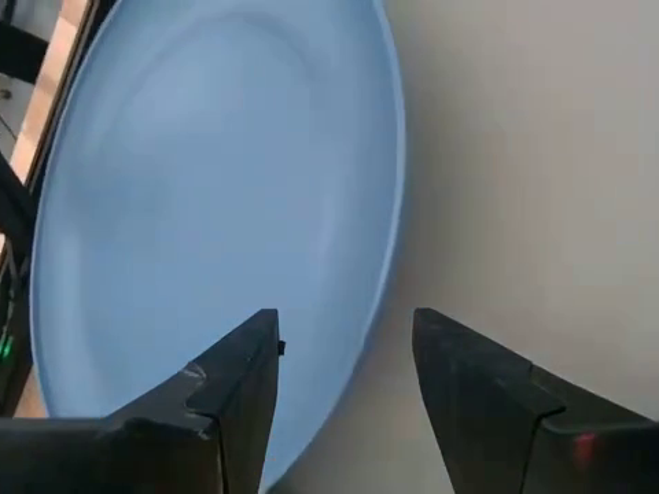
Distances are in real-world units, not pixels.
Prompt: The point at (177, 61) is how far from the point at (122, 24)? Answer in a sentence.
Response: The straight-line distance between the point at (122, 24) and the point at (177, 61) is 4.7 cm.

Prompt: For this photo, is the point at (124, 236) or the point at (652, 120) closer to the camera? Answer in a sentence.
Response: Depth-wise, of the point at (124, 236) and the point at (652, 120), the nearer is the point at (652, 120).

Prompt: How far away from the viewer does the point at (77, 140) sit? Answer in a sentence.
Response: The depth of the point at (77, 140) is 28.3 cm.

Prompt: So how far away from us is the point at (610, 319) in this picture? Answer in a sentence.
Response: The point at (610, 319) sits 12.4 cm from the camera.

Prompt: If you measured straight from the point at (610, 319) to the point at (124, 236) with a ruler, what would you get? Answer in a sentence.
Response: The direct distance between the point at (610, 319) and the point at (124, 236) works out to 23.5 cm.

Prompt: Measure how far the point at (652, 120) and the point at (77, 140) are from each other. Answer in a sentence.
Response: Between the point at (652, 120) and the point at (77, 140), the distance is 30.1 cm.

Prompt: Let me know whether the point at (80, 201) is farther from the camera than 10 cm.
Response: Yes

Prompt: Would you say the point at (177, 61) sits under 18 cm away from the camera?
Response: No

